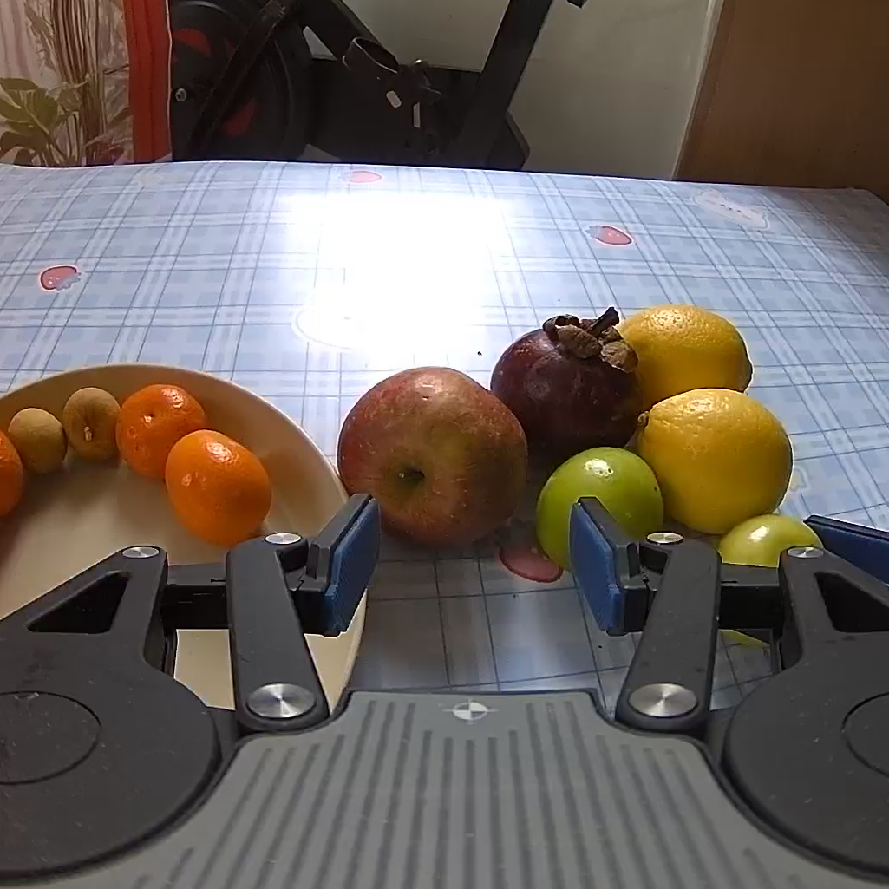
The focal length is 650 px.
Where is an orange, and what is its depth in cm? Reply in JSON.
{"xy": [217, 482], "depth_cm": 20.1}
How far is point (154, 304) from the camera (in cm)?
31.9
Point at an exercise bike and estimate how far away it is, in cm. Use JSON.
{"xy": [251, 94], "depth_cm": 108.1}
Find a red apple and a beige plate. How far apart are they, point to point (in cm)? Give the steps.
Red apple: pixel (439, 451), depth ~ 20.3 cm
Beige plate: pixel (77, 513), depth ~ 21.3 cm
Offset in the image plane ~ 14.6 cm
Depth offset = 21.3 - 20.3 = 1.0 cm
Straight-line distance = sqrt(offset in the image plane**2 + depth offset**2) = sqrt(14.6**2 + 1.0**2) = 14.6 cm
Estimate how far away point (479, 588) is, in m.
0.223
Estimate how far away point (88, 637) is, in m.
0.064
